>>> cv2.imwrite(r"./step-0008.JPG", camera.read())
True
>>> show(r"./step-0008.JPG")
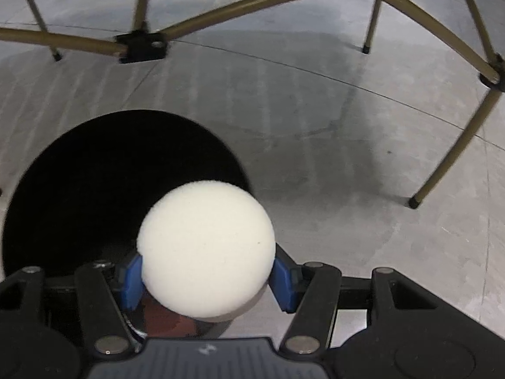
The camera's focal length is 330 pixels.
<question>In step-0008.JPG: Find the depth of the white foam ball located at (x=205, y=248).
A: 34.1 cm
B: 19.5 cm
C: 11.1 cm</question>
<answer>C</answer>
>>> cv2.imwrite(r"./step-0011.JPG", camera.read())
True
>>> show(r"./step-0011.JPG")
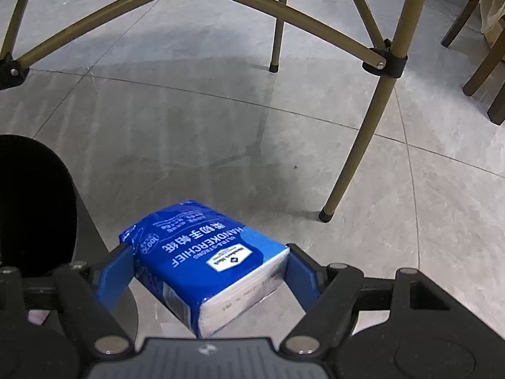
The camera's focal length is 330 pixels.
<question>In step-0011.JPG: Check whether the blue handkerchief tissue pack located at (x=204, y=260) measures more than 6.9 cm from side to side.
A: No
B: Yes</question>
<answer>A</answer>
